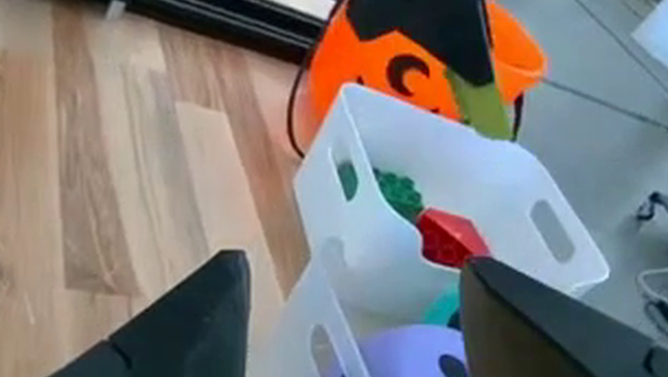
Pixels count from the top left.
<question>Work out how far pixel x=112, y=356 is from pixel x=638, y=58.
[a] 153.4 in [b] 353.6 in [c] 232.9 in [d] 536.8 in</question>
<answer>[c]</answer>
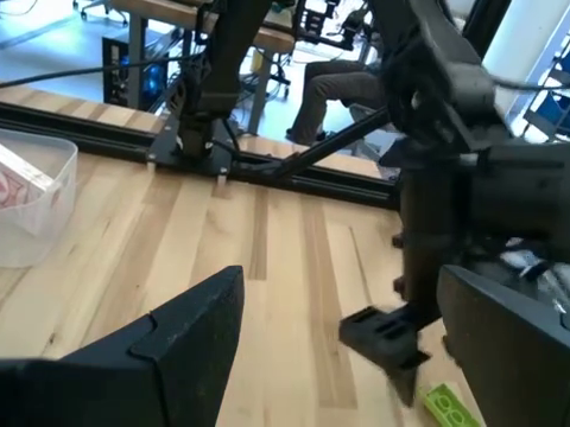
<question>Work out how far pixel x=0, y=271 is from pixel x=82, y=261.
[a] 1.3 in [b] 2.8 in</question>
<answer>[b]</answer>
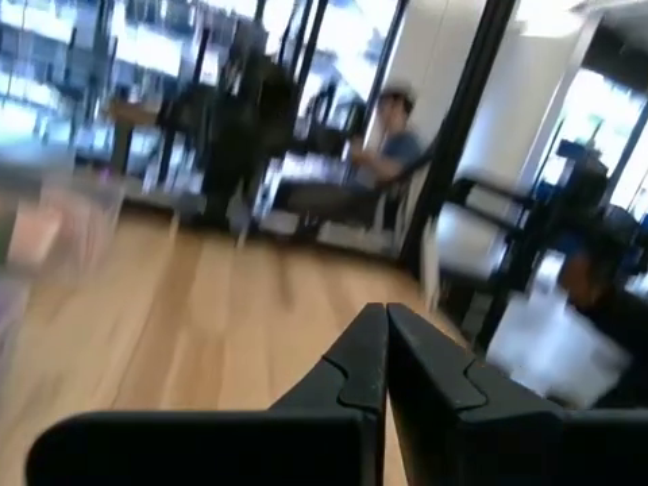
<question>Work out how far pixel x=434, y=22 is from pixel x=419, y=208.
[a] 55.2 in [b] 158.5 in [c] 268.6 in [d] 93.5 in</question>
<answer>[b]</answer>
